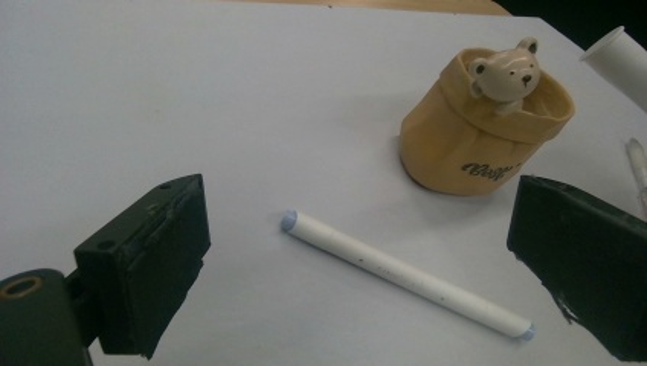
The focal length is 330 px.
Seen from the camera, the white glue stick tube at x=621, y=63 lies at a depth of 0.205 m.
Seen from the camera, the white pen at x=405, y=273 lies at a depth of 0.177 m.
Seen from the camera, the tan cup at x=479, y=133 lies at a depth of 0.188 m.
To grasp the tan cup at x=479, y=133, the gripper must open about 0.096 m.
